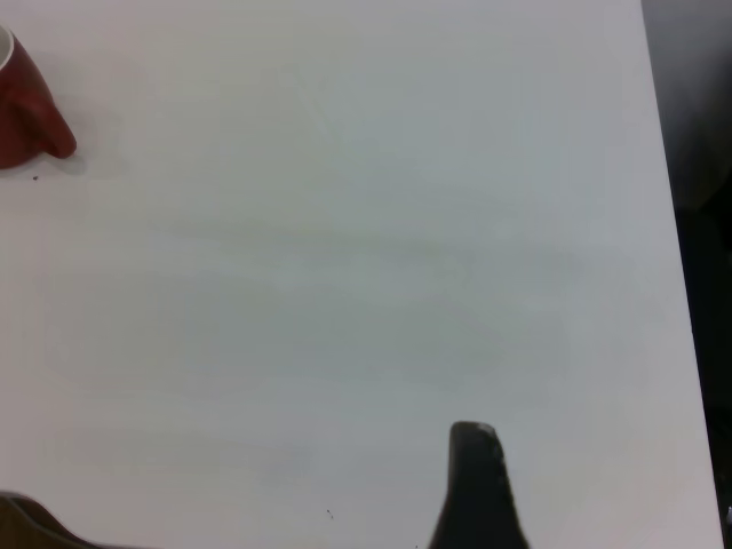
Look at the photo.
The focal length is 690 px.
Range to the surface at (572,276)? 545 millimetres
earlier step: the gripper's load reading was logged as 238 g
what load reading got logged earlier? 238 g
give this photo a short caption a nearly empty white table seen from a gripper camera
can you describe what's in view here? a mostly bare, pale white tabletop fills the view, with a dark red cup-like object partly cut off at the upper left. a black gripper finger pokes up from the bottom edge, and another dark, curved shape sits in the bottom left corner. past the table's right edge it's dark.
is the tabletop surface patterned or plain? plain, with a few tiny dark specks
